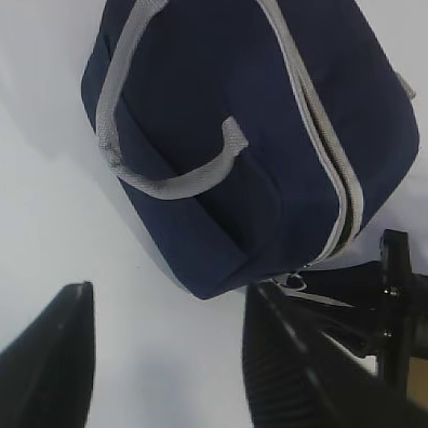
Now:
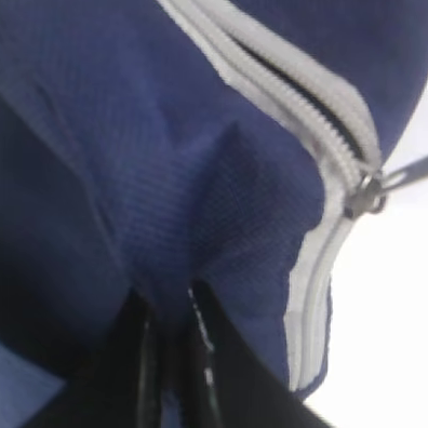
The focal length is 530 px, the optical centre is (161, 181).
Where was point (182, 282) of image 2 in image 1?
moved
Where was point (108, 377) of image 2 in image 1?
on the gripper
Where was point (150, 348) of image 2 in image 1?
on the gripper
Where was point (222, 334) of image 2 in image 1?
on the gripper
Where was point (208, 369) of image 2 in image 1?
on the gripper
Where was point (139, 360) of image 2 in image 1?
on the gripper
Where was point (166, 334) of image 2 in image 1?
on the gripper
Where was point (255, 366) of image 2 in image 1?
on the gripper
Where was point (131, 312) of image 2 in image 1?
on the gripper
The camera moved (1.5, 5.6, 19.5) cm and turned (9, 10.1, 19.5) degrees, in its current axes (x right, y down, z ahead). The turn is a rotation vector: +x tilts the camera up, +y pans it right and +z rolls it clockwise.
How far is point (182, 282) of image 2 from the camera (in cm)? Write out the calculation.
Same point in image 1: it moved, so can't triangulate
Depth ≈ 10.1 cm
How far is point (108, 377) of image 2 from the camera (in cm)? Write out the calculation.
Same point in image 1: it moves with the camera, so can't triangulate
Depth ≈ 7.9 cm
